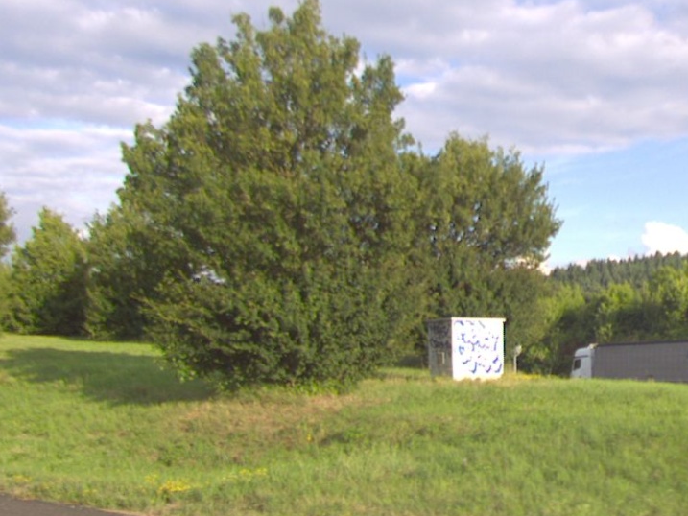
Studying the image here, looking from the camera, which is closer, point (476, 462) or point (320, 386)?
point (476, 462)

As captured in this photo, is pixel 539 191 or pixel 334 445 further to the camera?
pixel 539 191

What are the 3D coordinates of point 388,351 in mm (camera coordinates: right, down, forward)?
(941, 1877, 19901)

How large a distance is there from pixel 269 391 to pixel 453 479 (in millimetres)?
9235

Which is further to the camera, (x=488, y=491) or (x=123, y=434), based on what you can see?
(x=123, y=434)

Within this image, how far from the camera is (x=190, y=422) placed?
19.0 meters

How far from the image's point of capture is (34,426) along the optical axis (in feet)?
73.6

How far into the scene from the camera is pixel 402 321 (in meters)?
18.8

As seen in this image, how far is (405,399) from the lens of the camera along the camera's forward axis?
18919 mm

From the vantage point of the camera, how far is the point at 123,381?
88.2 feet

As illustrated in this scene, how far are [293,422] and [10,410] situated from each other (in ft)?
32.7

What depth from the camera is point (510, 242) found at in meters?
29.1

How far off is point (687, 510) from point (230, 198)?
11.9m

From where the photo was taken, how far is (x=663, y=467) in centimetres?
974

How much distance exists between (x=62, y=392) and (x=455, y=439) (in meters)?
14.6

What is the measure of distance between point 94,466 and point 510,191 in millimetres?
16481

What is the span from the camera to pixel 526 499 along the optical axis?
8.87m

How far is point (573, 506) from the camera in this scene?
8225 mm

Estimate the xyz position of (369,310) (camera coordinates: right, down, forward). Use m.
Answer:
(0.52, 0.96, 18.16)

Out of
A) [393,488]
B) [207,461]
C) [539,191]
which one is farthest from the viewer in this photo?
[539,191]

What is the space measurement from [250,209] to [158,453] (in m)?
4.51

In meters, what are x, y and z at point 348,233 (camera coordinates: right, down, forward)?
(0.15, -0.44, 18.56)

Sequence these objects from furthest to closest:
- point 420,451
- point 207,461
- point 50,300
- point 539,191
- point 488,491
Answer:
1. point 50,300
2. point 539,191
3. point 207,461
4. point 420,451
5. point 488,491
